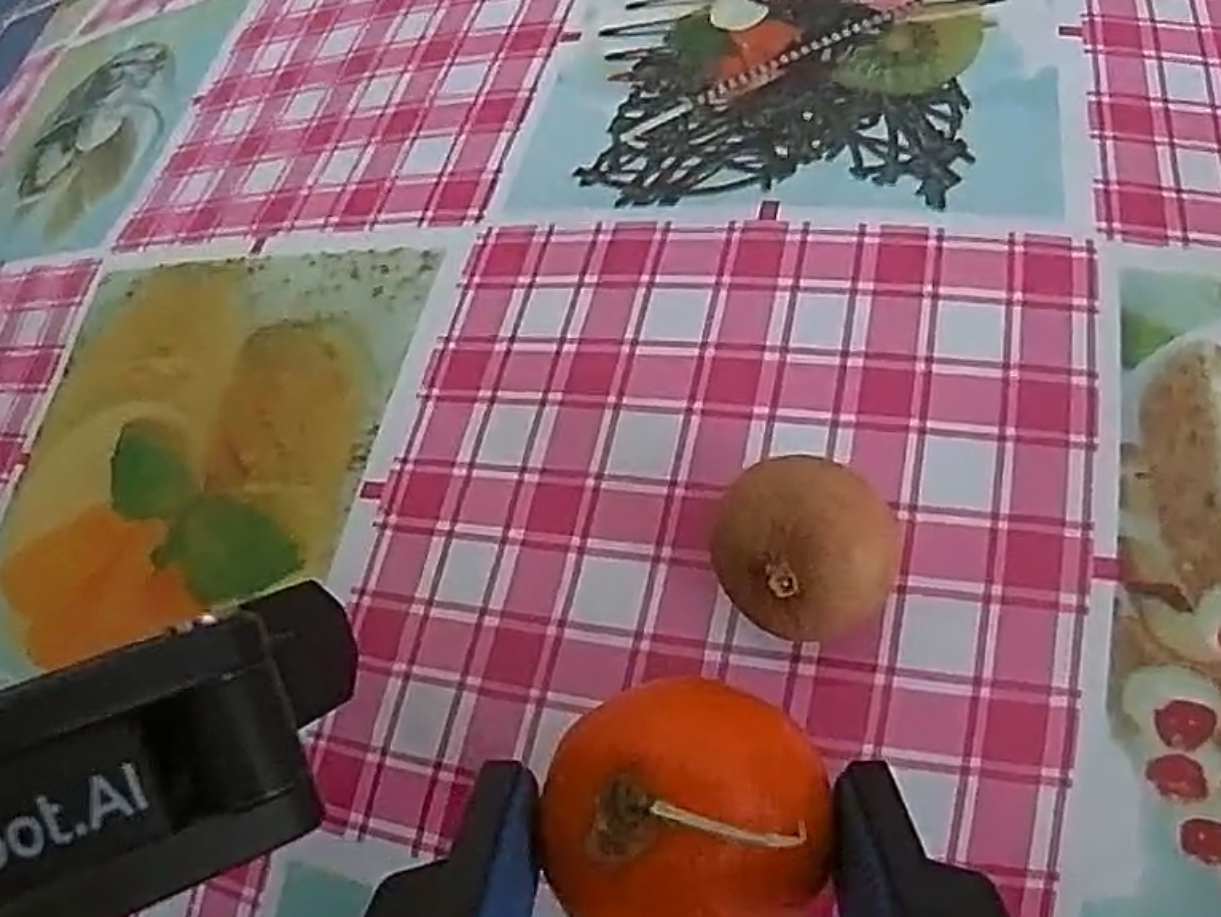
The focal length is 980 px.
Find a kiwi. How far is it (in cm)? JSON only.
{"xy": [807, 539], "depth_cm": 12.8}
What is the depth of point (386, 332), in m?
0.191
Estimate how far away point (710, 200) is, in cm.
18.3
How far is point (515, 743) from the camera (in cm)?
15.0
